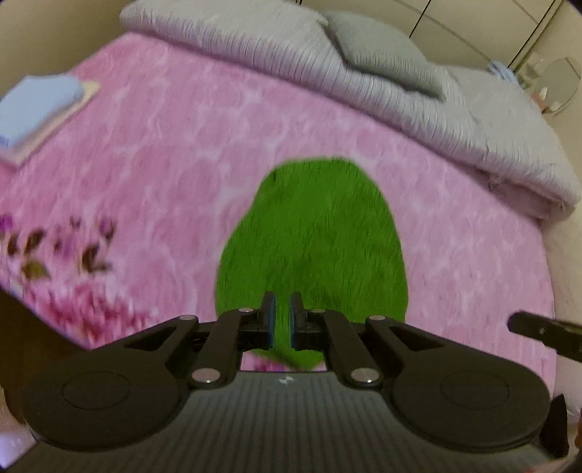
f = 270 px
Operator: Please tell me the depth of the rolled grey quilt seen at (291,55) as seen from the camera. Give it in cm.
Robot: 65.4
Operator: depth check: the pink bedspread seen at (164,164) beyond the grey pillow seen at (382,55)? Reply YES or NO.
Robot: NO.
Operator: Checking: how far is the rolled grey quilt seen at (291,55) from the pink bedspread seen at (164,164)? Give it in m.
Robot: 0.474
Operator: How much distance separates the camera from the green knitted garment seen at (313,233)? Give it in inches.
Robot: 19.7
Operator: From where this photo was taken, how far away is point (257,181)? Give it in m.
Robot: 0.564
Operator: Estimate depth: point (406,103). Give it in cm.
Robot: 69.4
